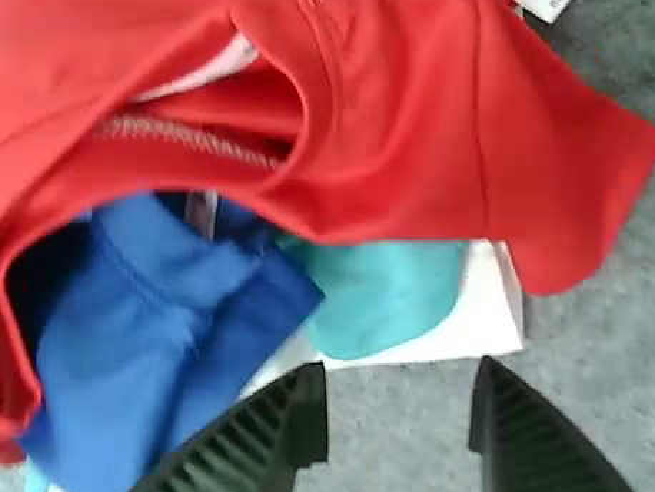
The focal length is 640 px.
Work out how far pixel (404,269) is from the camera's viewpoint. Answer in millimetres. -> Roughly 208 mm from the viewpoint.
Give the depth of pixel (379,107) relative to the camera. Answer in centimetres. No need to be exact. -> Maybe 16 cm.
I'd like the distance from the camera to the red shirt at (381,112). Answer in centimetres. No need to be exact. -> Depth: 16 cm.
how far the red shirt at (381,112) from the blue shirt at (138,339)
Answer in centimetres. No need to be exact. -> It comes to 8 cm.
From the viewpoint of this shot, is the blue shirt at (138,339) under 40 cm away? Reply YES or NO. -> YES
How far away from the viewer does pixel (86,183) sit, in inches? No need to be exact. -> Depth: 6 in.
